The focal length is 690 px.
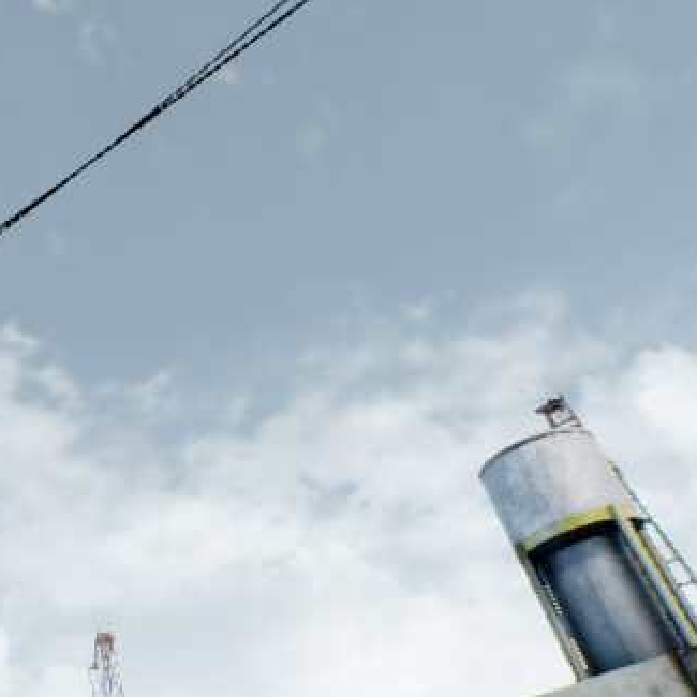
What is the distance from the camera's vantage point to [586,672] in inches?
877

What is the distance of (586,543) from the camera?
924 inches

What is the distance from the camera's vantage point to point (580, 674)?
2220cm

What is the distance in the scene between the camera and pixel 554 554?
2385 centimetres

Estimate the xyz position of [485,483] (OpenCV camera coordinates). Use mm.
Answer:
(4515, 4895, 26147)

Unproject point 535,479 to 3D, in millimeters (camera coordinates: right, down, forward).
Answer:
(5767, 4364, 24393)

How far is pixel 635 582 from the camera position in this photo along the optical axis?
2281cm

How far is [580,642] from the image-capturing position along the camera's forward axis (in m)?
23.0

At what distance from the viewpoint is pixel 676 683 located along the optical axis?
18.3 ft

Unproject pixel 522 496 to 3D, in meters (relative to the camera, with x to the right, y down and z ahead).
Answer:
(5.38, 4.96, 24.48)

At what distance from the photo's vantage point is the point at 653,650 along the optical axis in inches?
854

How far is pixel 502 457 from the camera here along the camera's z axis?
2527 centimetres
